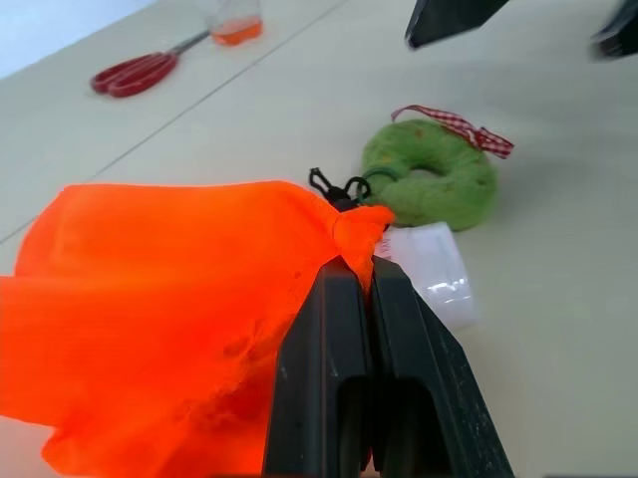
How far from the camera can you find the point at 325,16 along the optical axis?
43.0cm

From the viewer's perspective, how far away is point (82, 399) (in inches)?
5.19

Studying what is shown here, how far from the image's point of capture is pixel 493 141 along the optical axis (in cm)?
19.2

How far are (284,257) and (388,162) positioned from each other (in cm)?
10.0

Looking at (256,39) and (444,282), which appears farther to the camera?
(256,39)

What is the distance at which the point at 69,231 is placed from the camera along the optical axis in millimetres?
180

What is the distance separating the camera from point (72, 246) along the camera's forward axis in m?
0.176

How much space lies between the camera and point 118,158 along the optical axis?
0.305 metres

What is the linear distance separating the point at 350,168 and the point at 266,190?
8.7 cm

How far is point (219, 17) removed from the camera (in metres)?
0.408

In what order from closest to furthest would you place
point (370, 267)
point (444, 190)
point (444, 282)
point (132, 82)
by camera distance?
point (370, 267) → point (444, 282) → point (444, 190) → point (132, 82)

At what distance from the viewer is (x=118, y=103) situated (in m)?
0.384

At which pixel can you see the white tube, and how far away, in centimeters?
[431, 275], 12.5 centimeters

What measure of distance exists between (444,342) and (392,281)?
0.049ft

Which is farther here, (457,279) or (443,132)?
(443,132)

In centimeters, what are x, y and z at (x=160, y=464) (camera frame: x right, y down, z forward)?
(-4.3, 6.1, 10.6)

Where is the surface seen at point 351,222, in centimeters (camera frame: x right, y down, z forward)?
(0.9, -0.5, 10.8)

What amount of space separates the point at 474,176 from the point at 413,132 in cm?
4.6
